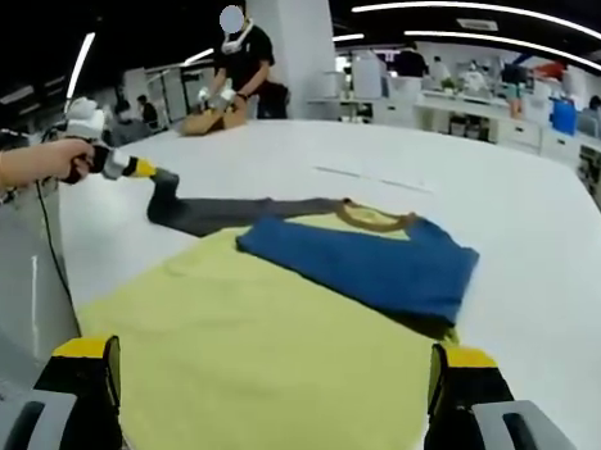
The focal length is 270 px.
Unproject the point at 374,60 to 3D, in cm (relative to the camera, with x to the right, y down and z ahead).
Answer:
(73.8, -152.9, 217.0)

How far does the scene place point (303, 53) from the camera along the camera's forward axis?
9.205 feet

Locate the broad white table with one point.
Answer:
(514, 208)

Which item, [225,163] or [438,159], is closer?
[438,159]

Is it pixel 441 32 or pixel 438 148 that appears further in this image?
pixel 441 32

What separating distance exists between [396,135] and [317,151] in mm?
336

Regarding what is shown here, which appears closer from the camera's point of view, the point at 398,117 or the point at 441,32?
the point at 398,117

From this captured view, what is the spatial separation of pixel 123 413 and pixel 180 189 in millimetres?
536

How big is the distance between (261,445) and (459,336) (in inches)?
7.60

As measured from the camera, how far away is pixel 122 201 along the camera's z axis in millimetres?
586

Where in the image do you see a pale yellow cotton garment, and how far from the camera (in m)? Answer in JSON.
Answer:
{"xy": [270, 362], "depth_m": 0.216}

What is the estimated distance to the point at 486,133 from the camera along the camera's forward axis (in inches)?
137.80

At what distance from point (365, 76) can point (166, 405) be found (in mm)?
2746

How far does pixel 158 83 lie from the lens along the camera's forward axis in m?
4.179

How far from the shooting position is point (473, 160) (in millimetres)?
614

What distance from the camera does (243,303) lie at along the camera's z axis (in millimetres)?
281

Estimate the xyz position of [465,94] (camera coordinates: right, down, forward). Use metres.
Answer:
(3.137, -2.352, 3.957)

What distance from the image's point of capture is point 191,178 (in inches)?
26.12

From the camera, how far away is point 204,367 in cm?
21.0
